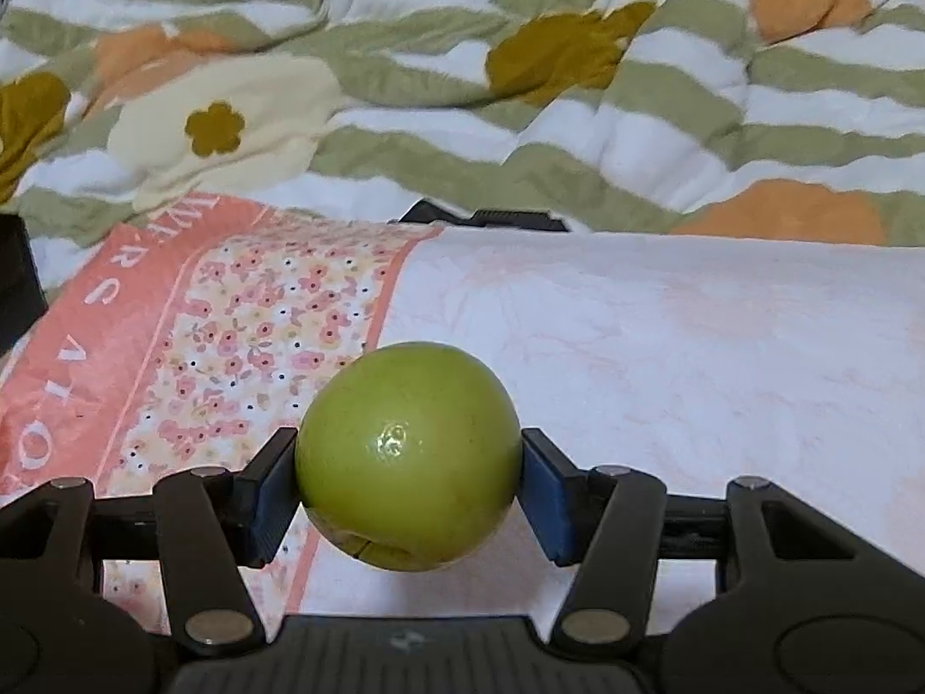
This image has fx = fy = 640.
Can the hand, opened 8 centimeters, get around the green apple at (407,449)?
yep
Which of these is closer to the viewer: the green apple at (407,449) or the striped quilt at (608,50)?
green apple
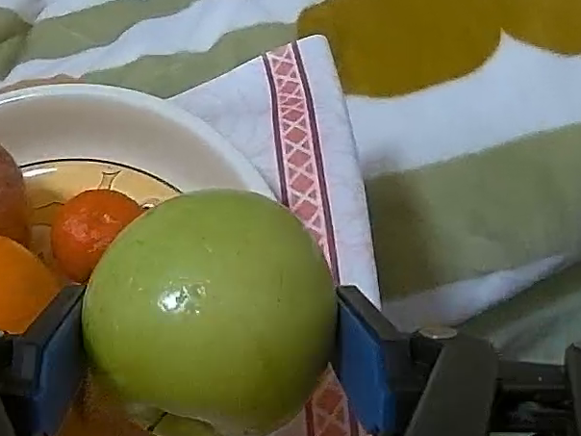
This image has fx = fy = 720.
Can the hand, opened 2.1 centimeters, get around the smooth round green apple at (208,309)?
nope
